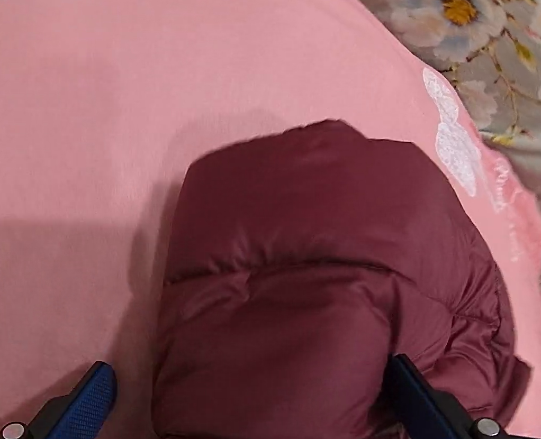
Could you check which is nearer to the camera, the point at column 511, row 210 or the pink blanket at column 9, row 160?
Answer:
the pink blanket at column 9, row 160
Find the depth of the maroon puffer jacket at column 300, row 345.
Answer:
around 85 mm
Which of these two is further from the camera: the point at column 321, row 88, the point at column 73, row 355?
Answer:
the point at column 321, row 88
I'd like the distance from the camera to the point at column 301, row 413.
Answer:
around 76 mm
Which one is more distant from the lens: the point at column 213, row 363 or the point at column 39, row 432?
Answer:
the point at column 213, row 363
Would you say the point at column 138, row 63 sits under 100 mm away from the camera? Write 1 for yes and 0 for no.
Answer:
0
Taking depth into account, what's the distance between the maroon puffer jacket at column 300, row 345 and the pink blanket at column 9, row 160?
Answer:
around 135 mm
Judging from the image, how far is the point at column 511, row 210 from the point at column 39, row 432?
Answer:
around 830 mm
